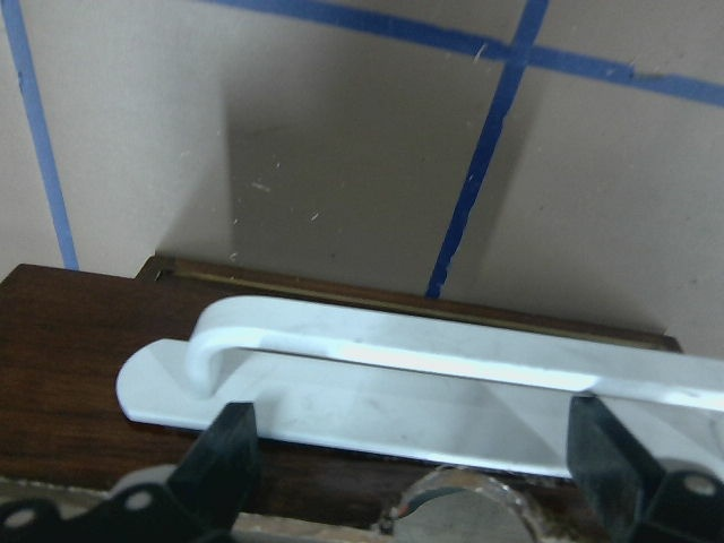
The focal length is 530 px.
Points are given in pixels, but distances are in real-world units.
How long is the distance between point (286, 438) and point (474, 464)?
0.058 meters

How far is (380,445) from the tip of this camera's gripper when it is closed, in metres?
0.018

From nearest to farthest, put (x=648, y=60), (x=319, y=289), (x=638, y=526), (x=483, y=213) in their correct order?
(x=638, y=526)
(x=648, y=60)
(x=483, y=213)
(x=319, y=289)

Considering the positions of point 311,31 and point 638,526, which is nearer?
point 638,526

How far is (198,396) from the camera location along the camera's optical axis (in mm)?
169

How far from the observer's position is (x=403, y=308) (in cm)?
33.6

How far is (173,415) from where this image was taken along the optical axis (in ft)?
0.546

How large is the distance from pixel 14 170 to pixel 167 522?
29.9cm

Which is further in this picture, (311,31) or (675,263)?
(675,263)

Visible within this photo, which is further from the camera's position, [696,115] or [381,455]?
[696,115]

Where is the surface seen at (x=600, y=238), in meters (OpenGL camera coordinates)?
(0.134, 0.019, -0.310)

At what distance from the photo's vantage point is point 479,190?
0.296m

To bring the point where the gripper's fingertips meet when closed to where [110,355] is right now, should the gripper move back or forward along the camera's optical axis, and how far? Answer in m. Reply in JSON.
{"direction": "forward", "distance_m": 0.035}

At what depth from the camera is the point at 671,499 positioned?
9.3 centimetres

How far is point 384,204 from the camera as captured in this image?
1.004ft

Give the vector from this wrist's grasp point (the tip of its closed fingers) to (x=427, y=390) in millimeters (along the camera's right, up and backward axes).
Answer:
(7, -1, -16)

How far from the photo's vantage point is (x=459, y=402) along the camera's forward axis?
17.4 centimetres

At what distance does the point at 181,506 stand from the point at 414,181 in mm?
228

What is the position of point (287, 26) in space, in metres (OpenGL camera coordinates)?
(-0.039, 0.114, -0.247)

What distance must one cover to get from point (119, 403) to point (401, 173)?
0.181 metres

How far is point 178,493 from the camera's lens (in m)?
0.098

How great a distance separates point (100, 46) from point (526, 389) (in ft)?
0.828

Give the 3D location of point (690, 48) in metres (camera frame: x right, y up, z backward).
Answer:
(0.146, 0.102, -0.241)

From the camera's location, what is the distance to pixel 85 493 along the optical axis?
6.27 inches

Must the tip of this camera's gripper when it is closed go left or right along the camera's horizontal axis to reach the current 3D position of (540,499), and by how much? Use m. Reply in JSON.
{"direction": "right", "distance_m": 0.040}

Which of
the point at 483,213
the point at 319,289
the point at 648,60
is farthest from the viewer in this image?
the point at 319,289

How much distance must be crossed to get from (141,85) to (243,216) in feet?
0.290
